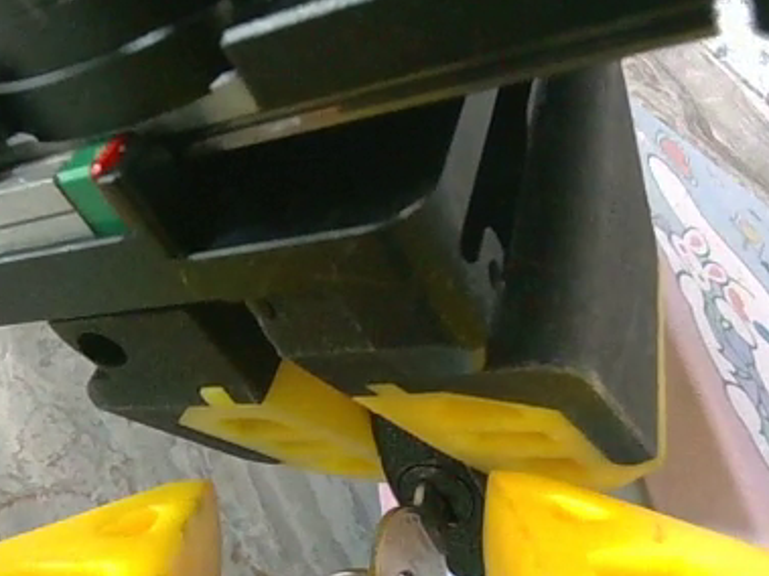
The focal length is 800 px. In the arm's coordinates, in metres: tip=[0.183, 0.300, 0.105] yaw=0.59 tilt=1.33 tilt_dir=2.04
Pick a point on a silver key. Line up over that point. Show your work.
Silver key: pixel (404, 558)
Spot straight below the gripper: (354, 515)
Offset right in the image ≈ 0.011 m
Offset up in the image ≈ 0.001 m
Image right, in the arm's axes = (cos(yaw), sin(yaw)) = (cos(0.59), sin(0.59)) = (0.831, 0.556)
Image up, in the arm's axes = (-sin(yaw), cos(yaw)) = (-0.556, 0.831)
Move = offset right × image right + offset up × image up = 0.011 × (0.831, 0.556) + 0.001 × (-0.556, 0.831) = (0.009, 0.007) m
New position = tip + move = (0.183, 0.300) + (0.009, 0.007) = (0.192, 0.307) m
Length of the move = √(0.009² + 0.007²) = 0.011 m
Lined up to begin with (within 0.02 m)? 0.011 < 0.02, so yes
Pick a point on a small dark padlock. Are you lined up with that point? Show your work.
Small dark padlock: pixel (449, 510)
Spot straight below the gripper: (354, 515)
Offset right in the image ≈ 0.018 m
Offset up in the image ≈ 0.009 m
Image right, in the arm's axes = (cos(yaw), sin(yaw)) = (cos(0.59), sin(0.59)) = (0.831, 0.556)
Image up, in the arm's axes = (-sin(yaw), cos(yaw)) = (-0.556, 0.831)
Move = offset right × image right + offset up × image up = 0.018 × (0.831, 0.556) + 0.009 × (-0.556, 0.831) = (0.010, 0.017) m
New position = tip + move = (0.183, 0.300) + (0.010, 0.017) = (0.193, 0.317) m
Length of the move = √(0.010² + 0.017²) = 0.01972 m
Lined up (within 0.02 m)? 0.01972 < 0.02, so yes
